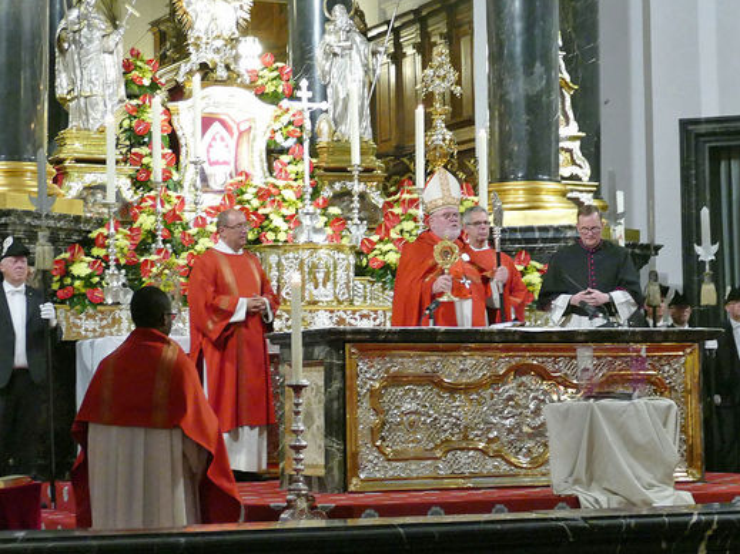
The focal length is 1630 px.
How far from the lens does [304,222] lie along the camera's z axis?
12474mm

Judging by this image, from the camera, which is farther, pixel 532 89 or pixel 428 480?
pixel 532 89

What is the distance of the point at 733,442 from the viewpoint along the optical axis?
1383cm

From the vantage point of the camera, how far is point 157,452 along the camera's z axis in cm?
613

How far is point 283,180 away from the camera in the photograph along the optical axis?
13.3m

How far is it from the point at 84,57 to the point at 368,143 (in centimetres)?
266

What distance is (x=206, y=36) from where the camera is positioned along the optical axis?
48.1ft

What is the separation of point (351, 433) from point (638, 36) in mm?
8604

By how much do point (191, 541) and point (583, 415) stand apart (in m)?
3.86

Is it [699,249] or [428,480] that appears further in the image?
[699,249]

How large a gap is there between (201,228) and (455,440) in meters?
3.54

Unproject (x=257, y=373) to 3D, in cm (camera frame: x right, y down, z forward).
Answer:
(-71, 61, 1024)

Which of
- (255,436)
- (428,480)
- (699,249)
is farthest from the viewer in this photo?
(699,249)

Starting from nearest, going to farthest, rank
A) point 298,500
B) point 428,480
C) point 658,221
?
point 298,500 → point 428,480 → point 658,221

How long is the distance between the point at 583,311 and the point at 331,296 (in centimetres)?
277

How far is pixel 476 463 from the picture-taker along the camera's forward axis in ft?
28.9

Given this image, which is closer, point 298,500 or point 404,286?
point 298,500

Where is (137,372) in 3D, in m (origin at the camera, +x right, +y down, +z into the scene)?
(-0.87, 0.36, 6.11)

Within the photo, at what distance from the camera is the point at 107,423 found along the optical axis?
20.1ft

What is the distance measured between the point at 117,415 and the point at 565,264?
463 centimetres

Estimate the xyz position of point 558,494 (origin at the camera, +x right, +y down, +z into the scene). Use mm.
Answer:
(876, 1015, 7553)

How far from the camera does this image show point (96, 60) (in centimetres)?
1424

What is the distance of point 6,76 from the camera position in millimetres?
12193
